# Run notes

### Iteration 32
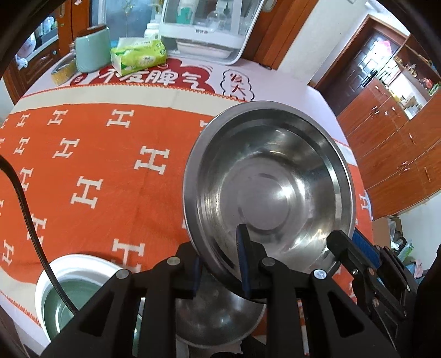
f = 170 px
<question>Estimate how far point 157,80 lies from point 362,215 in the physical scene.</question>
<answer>607 mm</answer>

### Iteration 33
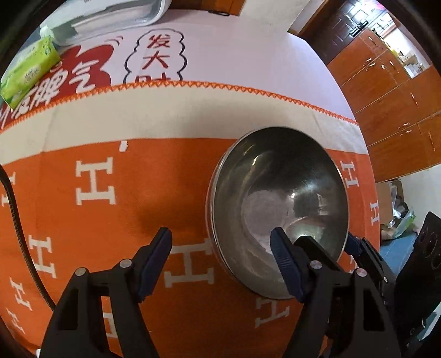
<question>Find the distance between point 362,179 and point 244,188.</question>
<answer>255 mm</answer>
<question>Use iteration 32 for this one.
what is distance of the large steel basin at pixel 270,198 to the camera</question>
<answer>153 mm</answer>
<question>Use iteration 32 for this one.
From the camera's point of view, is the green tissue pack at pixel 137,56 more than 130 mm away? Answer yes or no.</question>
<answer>yes</answer>

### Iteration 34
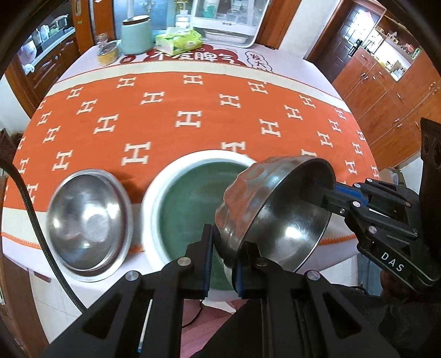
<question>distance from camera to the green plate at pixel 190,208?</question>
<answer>226 mm</answer>
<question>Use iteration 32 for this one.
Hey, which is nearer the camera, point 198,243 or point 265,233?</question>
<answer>point 198,243</answer>
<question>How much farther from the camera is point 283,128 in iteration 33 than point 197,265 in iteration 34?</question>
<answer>35 mm</answer>
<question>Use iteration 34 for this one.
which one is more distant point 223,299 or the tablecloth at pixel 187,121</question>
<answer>the tablecloth at pixel 187,121</answer>
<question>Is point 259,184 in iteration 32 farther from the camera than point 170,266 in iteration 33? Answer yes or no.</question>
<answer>yes</answer>
